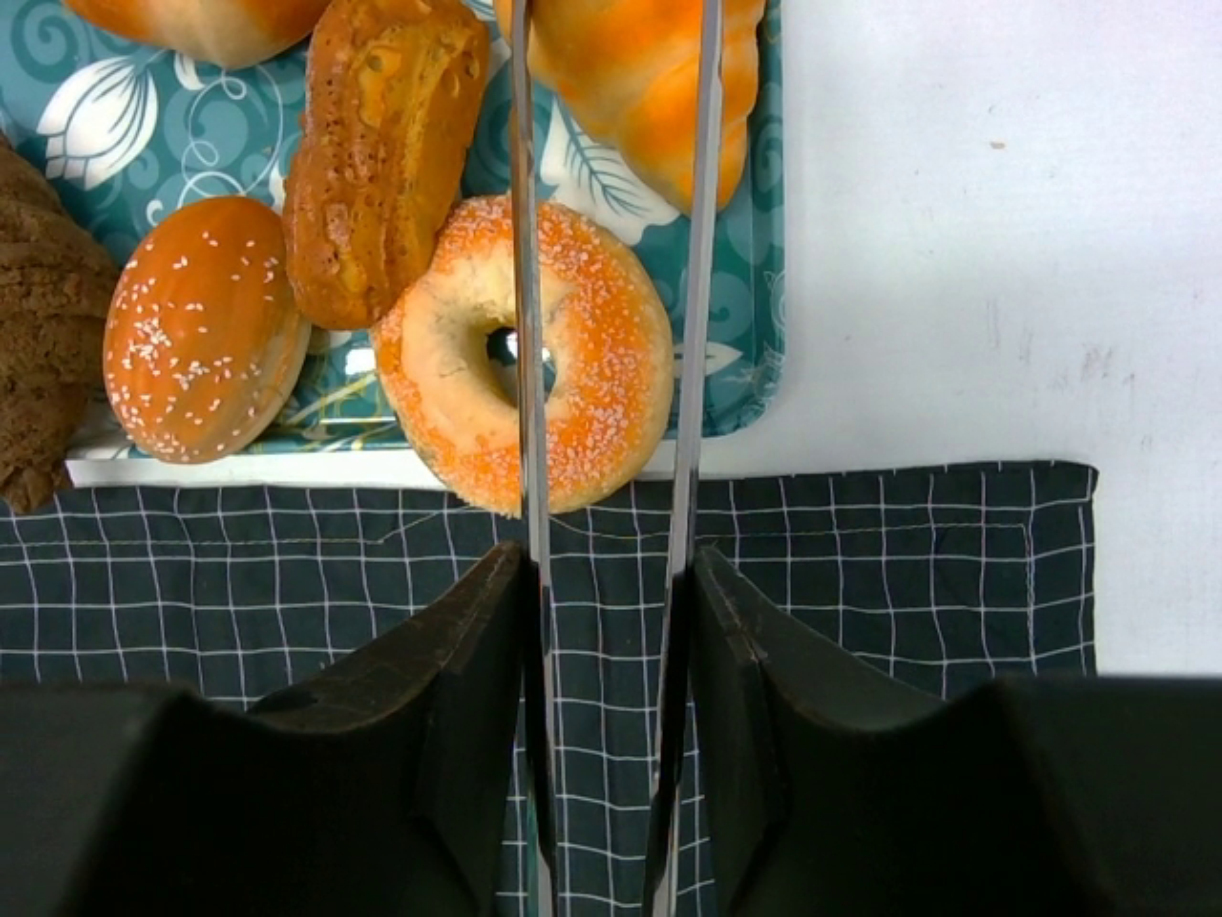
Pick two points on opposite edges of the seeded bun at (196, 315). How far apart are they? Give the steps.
Physical size ≈ 7.1 cm
Opposite edges: (169, 216), (234, 452)
Apparent size = √((234 - 169)² + (452 - 216)²) = 245 px
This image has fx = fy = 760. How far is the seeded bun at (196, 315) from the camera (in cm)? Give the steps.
Distance = focal length × physical size / apparent size = 760 × 7.1 / 245 = 22.0 cm
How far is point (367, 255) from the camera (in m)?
0.202
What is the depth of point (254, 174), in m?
0.247
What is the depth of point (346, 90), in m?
0.196
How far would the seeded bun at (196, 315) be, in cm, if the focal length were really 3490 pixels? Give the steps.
Distance = focal length × physical size / apparent size = 3490 × 7.1 / 245 = 101.1 cm
